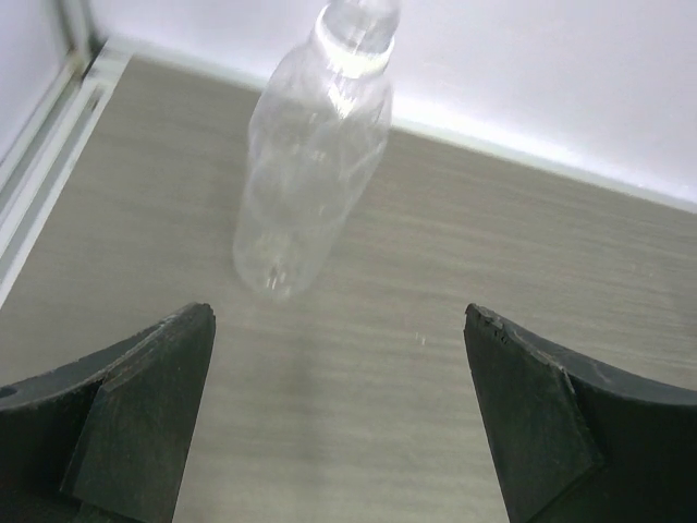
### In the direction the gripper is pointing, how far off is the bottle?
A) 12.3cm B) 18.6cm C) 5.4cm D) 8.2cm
D

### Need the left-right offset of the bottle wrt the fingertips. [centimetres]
0.8cm left

